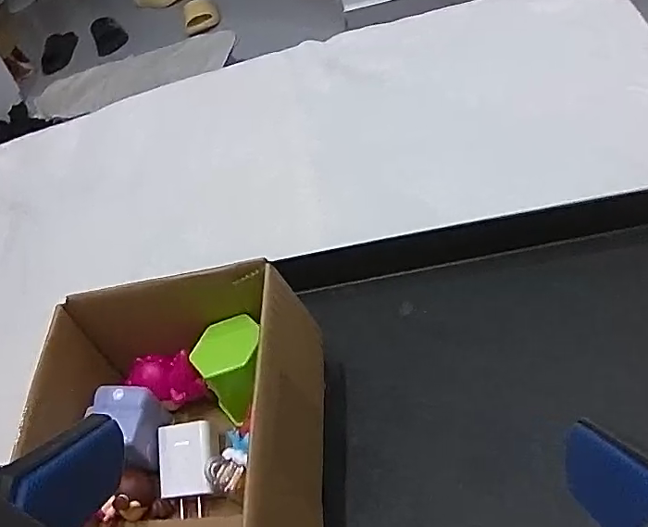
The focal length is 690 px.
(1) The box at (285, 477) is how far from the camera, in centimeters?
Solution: 31.2 centimeters
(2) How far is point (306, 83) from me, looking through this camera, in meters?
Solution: 0.680 meters
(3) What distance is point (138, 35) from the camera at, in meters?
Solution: 2.028 meters
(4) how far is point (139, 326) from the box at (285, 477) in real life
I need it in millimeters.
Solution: 149 millimeters
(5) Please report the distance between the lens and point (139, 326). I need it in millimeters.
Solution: 410 millimeters
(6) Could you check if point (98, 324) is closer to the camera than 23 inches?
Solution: Yes
